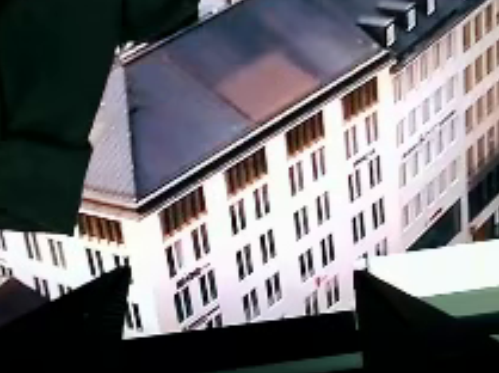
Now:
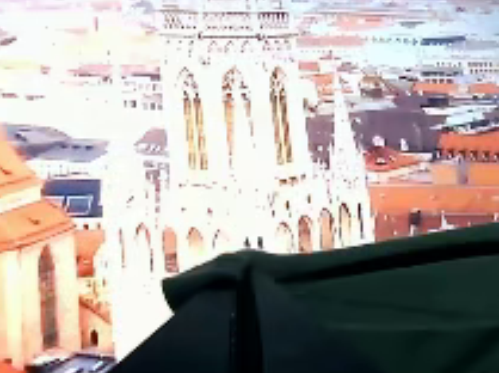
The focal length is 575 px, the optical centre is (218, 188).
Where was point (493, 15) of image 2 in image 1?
out of view
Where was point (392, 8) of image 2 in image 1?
out of view
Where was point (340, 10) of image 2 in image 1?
out of view
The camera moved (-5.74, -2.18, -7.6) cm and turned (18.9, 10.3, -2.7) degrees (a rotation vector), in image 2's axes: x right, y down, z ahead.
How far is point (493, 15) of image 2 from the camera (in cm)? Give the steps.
In image 1: out of view, so can't triangulate
Depth by eye ≈ 57.2 cm
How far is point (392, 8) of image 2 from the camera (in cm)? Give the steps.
In image 1: out of view, so can't triangulate
Depth by eye ≈ 54.8 cm
